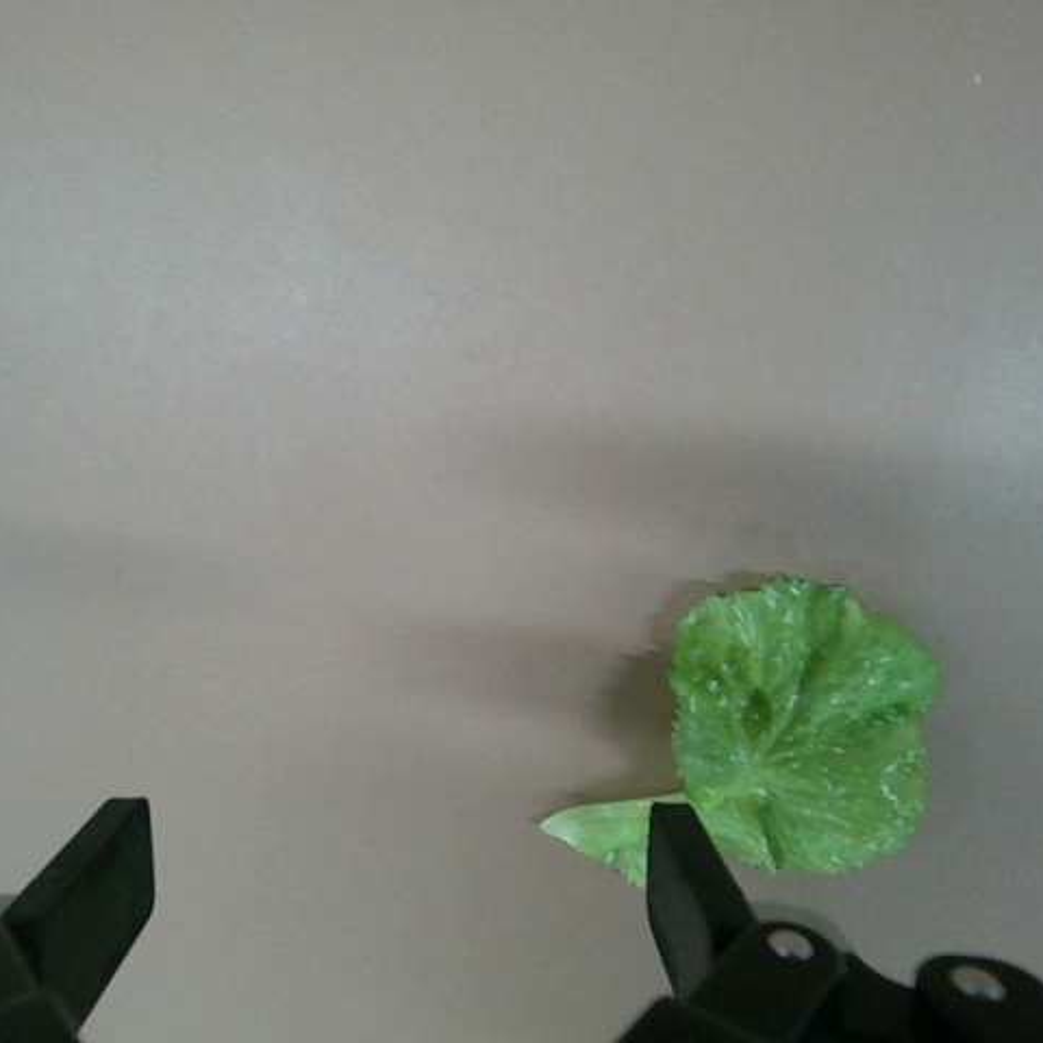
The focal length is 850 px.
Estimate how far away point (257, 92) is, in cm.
33.4
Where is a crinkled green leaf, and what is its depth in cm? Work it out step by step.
Position in the image: (805, 689)
Edge pixels: (781, 867), (815, 582)
Span in pixels = sqrt((815 - 781)^2 + (867 - 582)^2) = 287 px
Real span: about 12.3 cm
Depth = focal length * real span / span in pixels = 850 * 12.3 / 287 = 36.4 cm
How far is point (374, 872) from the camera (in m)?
0.386
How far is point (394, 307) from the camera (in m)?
0.343
